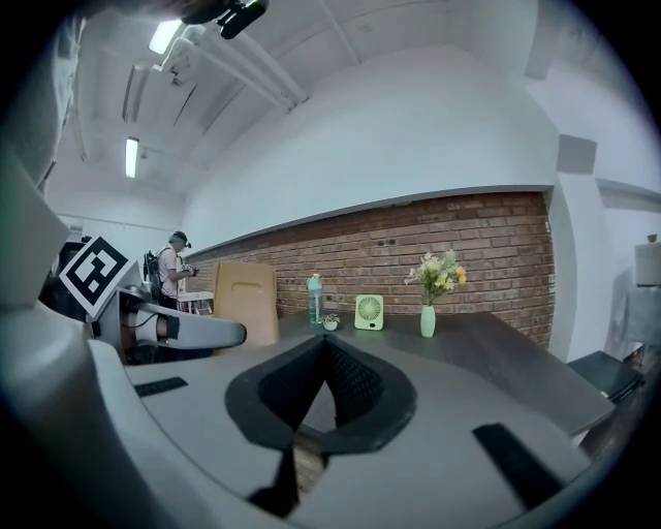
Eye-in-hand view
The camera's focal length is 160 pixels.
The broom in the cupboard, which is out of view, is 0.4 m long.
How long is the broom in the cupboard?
The broom in the cupboard is 0.4 m long.
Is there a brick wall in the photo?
Yes, there is a brick wall behind the table.
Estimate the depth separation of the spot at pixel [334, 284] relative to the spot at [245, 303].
Approximately 90.8 centimeters.
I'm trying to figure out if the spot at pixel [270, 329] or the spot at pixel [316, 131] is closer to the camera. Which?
The spot at pixel [270, 329].
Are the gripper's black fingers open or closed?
The gripper's fingers look closed, with their tips meeting.
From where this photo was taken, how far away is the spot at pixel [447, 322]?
Approximately 62.2 centimeters.
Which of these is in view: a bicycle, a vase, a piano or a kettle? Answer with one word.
Vase
